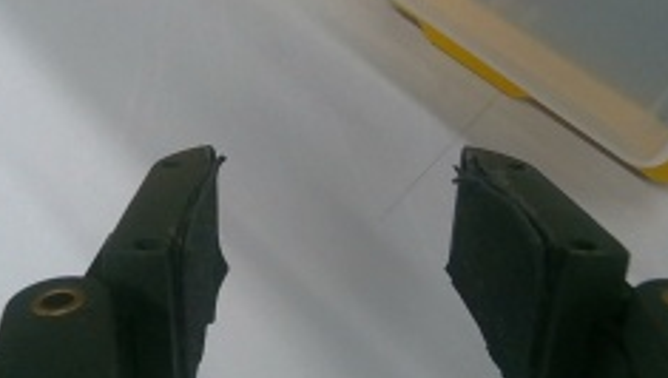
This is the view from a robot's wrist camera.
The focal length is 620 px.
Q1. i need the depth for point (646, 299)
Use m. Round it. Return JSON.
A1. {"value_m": 0.07}

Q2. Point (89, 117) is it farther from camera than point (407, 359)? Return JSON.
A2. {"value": true}

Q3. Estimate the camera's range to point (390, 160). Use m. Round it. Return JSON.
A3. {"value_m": 0.27}

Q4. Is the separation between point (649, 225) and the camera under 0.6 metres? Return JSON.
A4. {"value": true}

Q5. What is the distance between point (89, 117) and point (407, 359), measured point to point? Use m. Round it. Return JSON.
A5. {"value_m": 0.18}

